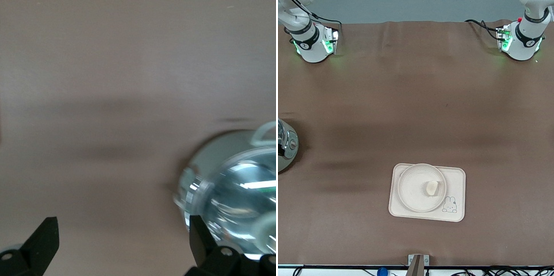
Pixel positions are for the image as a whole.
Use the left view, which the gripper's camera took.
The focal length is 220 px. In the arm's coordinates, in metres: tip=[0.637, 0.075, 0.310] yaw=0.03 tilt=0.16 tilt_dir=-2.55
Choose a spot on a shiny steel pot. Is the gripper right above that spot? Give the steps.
Shiny steel pot: at (252, 190)
Where the gripper would land: (152, 137)
Error right in the picture ≈ 0.190 m
Error up in the picture ≈ -0.088 m
Picture right, in the arm's axes = (cos(yaw), sin(yaw)) = (cos(0.03), sin(0.03)) = (1.000, 0.030)
Picture up, in the arm's axes = (-sin(yaw), cos(yaw)) = (-0.030, 1.000)
Move = error right · picture right + error up · picture up = 0.190 · (1.000, 0.030) + (-0.088) · (-0.030, 1.000) = (0.193, -0.082) m
New position = tip + move = (0.637, 0.075) + (0.193, -0.082) = (0.830, -0.007) m
Length of the move = √(0.193² + (-0.082)²) = 0.210 m
Lined up (within 0.02 m)? 0.210 ≥ 0.02, so no
